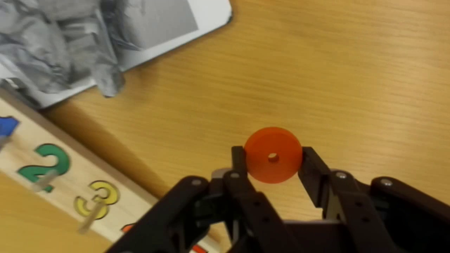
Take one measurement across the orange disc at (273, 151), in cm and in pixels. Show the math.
Physical span ≈ 3.6 cm
Opposite edges: (270, 127), (277, 183)
Span in the image = √((277 - 270)² + (183 - 127)²) = 56 px
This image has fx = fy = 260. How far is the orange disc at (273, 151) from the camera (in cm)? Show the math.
Depth = focal length · physical span / span in the image = 260 · 3.6 / 56 = 16.7 cm
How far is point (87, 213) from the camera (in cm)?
21.3
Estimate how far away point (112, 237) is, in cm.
22.4
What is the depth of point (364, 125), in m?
0.201
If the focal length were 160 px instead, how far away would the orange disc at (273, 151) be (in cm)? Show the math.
Depth = focal length · physical span / span in the image = 160 · 3.6 / 56 = 10.3 cm
